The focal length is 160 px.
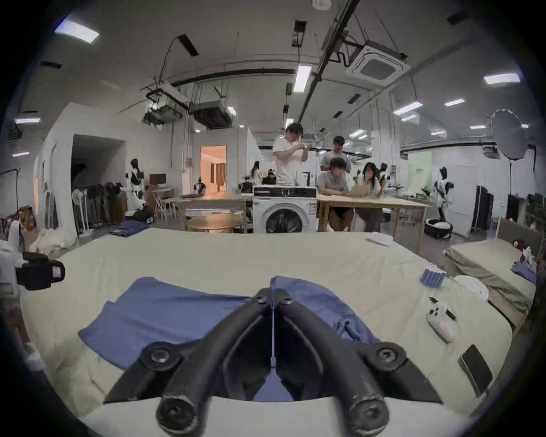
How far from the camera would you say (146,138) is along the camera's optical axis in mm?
3882

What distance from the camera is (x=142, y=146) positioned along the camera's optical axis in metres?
3.741

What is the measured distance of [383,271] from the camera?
513 mm

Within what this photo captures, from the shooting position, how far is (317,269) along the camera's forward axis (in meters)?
0.566

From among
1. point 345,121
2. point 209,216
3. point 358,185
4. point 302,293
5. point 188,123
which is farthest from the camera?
point 345,121

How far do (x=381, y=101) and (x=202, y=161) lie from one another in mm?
7897

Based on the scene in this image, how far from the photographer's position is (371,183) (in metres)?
2.057

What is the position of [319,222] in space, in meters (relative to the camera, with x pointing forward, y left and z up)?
(1.549, -0.460, -0.042)

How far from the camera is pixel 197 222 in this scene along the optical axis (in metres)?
1.786

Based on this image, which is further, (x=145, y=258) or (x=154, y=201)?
(x=154, y=201)

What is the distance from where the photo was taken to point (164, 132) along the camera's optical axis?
15.248ft

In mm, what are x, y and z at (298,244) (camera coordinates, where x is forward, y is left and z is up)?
(826, -132, -133)

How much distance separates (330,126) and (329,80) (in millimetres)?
3677

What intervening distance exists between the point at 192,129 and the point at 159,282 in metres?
6.938

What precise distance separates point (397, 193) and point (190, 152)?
23.670 feet

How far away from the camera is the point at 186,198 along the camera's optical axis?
1.563 meters

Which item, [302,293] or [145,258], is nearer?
[302,293]

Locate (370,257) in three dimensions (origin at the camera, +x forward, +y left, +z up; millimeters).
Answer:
(636, -445, -177)

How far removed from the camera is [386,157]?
5.053 metres

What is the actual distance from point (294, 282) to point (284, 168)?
1773mm

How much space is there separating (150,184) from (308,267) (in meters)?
5.562

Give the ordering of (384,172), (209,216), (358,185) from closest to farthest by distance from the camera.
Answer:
(358,185), (209,216), (384,172)
